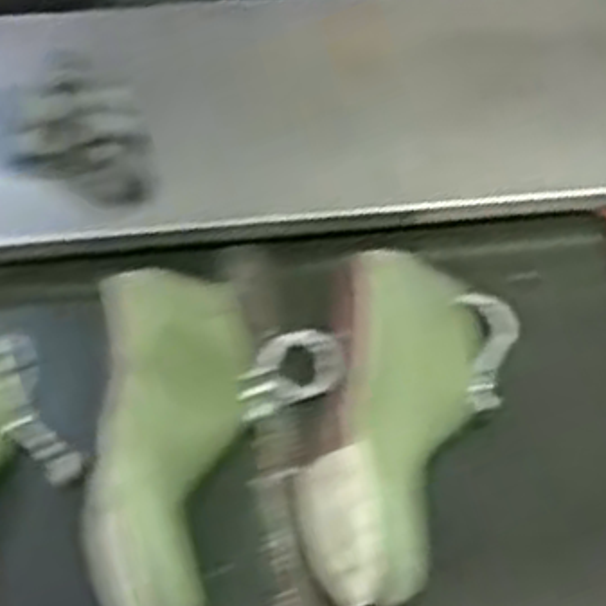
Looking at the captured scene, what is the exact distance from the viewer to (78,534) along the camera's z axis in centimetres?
78.4

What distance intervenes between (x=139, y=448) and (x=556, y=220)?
37.8 centimetres

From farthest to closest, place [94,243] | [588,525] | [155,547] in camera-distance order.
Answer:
[94,243] → [588,525] → [155,547]

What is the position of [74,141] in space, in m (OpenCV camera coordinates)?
(-0.158, -0.112, 0.878)

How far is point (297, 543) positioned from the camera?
795 millimetres

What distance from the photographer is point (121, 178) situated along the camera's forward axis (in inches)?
34.78

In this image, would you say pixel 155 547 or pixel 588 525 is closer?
pixel 155 547

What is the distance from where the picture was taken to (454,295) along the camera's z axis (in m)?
0.858

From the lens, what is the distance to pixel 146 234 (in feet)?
2.928

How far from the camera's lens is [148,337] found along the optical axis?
80.1cm

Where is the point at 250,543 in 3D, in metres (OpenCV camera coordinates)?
(-0.032, 0.149, 0.792)

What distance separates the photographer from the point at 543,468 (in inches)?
32.80

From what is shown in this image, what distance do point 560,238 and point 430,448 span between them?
0.230 metres

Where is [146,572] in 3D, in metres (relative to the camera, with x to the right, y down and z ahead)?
(-0.088, 0.152, 0.722)

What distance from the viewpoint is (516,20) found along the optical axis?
3.252ft

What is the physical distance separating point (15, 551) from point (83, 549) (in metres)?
0.043

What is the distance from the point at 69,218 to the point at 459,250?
27.8 cm

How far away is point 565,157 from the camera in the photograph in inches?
39.76

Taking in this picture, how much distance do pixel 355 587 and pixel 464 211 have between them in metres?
0.313

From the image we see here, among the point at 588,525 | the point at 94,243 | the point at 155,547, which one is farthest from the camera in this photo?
the point at 94,243

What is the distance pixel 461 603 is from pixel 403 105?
36.6 centimetres

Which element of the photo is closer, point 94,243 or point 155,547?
point 155,547
